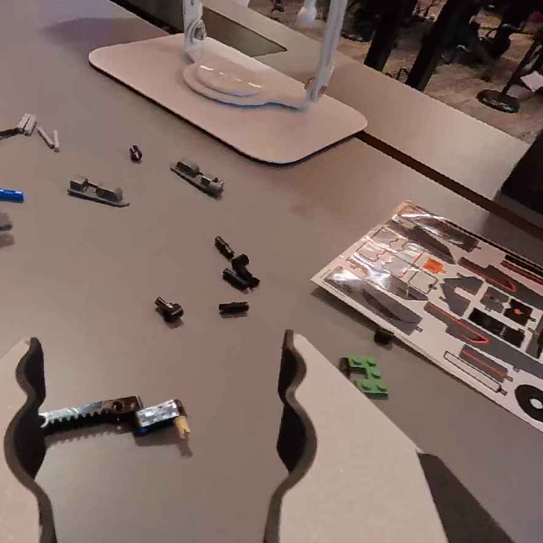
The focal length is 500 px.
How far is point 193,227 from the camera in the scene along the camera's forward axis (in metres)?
0.32

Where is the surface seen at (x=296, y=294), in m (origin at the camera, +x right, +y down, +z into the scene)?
(0.012, 0.016, 0.300)

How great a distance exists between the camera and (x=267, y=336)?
26.5 cm

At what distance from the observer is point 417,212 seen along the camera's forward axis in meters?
0.42

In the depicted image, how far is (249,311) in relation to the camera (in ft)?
0.91

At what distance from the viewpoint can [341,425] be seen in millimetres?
98

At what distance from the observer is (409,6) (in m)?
2.07

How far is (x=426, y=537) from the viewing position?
2.93 inches

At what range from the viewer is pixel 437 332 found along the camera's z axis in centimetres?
30.8

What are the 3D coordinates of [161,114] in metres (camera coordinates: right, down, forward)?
(-0.093, -0.123, 0.435)

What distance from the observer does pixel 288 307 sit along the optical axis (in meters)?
0.29
